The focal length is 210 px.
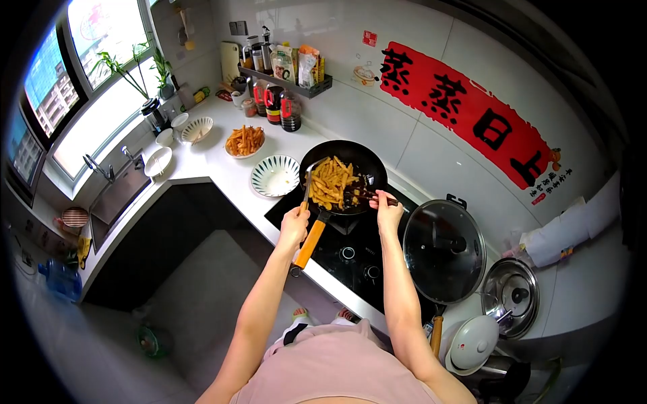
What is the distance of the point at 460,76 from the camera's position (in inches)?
15.70

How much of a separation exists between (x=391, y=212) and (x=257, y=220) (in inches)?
19.60

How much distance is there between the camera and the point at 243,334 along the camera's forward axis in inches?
12.38

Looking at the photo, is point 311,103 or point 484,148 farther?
point 311,103

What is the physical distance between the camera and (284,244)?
0.425 m

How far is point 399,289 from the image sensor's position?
39.6 cm

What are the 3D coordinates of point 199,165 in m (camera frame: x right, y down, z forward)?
(-0.604, -0.168, 0.910)

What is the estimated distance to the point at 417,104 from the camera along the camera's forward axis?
56.8cm

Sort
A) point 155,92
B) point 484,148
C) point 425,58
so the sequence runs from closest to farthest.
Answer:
point 425,58
point 484,148
point 155,92

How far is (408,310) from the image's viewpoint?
35.9 centimetres

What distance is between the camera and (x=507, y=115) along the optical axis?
0.354 m

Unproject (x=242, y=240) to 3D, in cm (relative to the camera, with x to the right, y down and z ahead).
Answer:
(-58.9, 32.2, 150.5)

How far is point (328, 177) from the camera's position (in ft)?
2.337

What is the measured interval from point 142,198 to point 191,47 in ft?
3.098

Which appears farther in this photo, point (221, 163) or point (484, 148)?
point (221, 163)

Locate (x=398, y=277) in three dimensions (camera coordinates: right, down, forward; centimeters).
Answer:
(17.6, 17.5, 41.3)

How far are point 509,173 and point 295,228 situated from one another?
67.6 cm

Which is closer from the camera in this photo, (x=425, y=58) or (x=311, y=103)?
(x=425, y=58)

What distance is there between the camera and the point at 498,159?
45.5 centimetres

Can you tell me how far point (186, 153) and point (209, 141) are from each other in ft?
0.518

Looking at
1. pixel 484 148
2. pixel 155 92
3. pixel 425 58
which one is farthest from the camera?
pixel 155 92

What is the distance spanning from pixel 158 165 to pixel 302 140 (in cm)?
80.2

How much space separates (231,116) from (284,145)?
437mm
